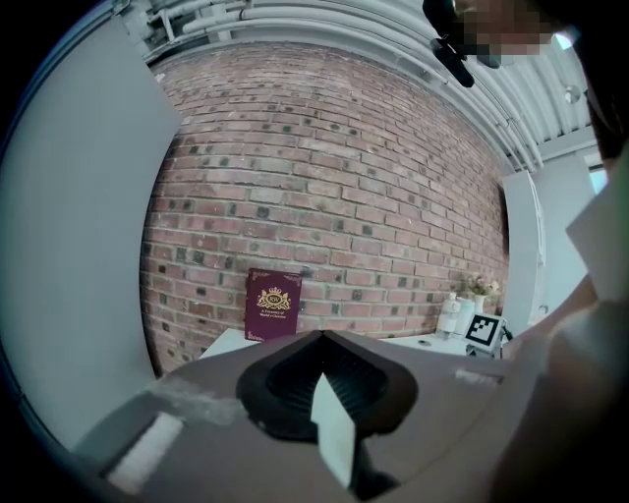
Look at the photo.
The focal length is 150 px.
**Question:** Pick the farther one: the point at <266, 172> or the point at <342, 366>.
**Answer:** the point at <266, 172>

**Question:** Work out whether the point at <221, 151> or the point at <367, 342> is the more distant one.
**Answer:** the point at <221, 151>

**Question:** Find the distance between the point at <454, 258> and the camera.
**Answer:** about 58.3 centimeters

**Question:** What's the z-distance of the point at <385, 285> from the camera?
**Answer:** about 51.7 centimeters

**Question:** I'd like the distance from the camera to the point at <371, 252>.
**Answer:** about 50.7 centimeters

**Question:** In three-dimensional space, how far apart are the point at <371, 252> and the point at <385, 285>?
**Answer:** about 13.7 centimeters

